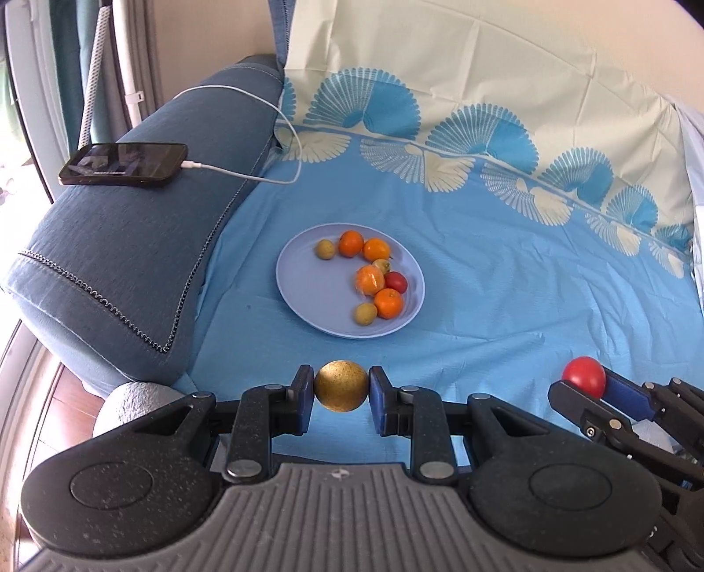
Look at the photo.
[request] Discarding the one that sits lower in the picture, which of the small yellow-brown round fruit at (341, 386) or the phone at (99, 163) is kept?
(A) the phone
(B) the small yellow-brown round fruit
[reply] A
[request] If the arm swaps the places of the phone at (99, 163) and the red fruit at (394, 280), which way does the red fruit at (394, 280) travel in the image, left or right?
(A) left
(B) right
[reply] A
